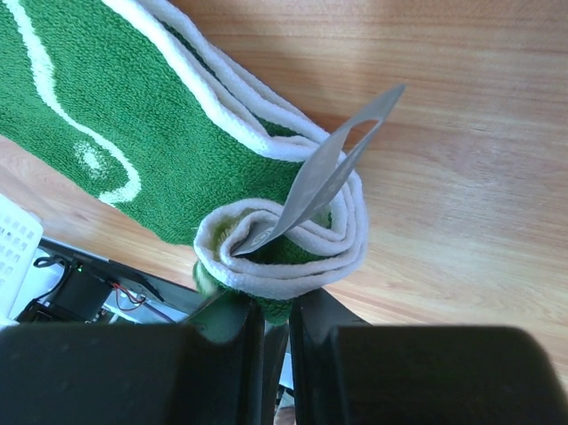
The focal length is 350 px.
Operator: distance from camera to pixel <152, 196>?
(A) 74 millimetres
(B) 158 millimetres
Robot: B
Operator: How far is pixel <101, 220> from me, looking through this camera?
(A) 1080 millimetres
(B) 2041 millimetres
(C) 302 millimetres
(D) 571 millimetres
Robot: C
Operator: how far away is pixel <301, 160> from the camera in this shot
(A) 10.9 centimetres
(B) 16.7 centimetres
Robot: A
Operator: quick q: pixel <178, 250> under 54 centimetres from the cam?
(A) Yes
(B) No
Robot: A
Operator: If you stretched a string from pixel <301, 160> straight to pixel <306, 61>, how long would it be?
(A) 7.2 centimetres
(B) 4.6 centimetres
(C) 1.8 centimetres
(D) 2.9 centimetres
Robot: D
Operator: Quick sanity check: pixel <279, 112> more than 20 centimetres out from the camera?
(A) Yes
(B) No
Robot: B
